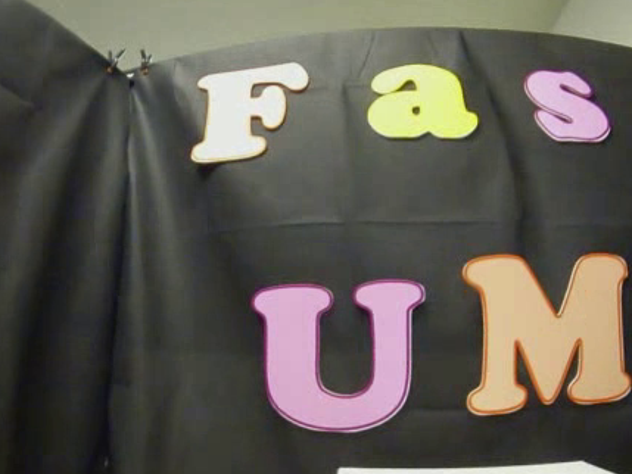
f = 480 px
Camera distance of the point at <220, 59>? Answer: roughly 114.7 cm
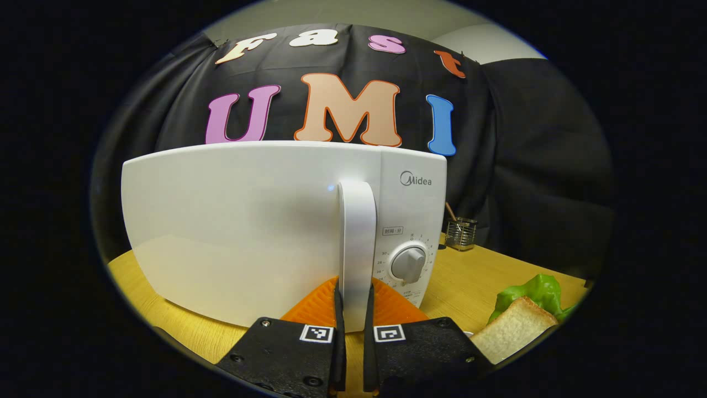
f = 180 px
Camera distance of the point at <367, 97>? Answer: roughly 47.2 cm
